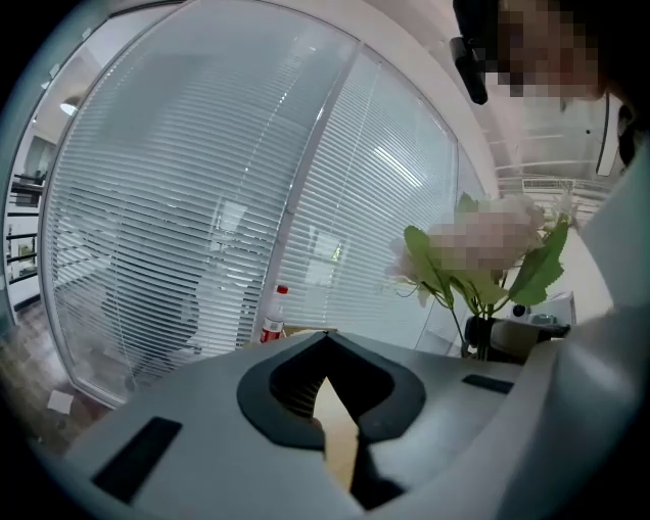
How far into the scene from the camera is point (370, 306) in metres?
0.681

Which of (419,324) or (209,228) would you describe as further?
(419,324)

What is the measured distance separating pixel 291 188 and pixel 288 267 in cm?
25.9

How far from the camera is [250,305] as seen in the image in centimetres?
46.6

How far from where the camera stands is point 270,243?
467mm

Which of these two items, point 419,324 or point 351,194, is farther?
point 419,324

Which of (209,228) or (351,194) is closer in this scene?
(209,228)

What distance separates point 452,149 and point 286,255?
143.3 cm

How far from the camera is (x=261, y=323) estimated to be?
47.4 cm

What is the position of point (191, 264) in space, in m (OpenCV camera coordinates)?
(-0.399, 0.013, 0.379)

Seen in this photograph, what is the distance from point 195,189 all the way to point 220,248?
0.195 meters

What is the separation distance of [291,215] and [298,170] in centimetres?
15.5

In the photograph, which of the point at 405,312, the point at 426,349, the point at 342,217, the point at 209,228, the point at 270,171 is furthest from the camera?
the point at 426,349

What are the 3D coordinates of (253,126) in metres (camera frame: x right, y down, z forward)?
(-0.232, -0.436, 0.381)

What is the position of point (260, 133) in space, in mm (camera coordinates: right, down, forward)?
(-211, -412, 395)

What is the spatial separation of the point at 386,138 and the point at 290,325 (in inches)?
36.74

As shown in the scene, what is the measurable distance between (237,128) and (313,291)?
2.032ft

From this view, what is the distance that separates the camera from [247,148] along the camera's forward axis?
392 mm

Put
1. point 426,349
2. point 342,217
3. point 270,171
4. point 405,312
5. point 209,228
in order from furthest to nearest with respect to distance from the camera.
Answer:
point 426,349
point 405,312
point 342,217
point 270,171
point 209,228

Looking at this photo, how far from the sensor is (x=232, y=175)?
39.1 cm

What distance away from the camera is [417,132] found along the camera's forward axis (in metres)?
0.670

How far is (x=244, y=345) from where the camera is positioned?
0.461 metres

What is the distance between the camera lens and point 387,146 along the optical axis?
0.606 meters
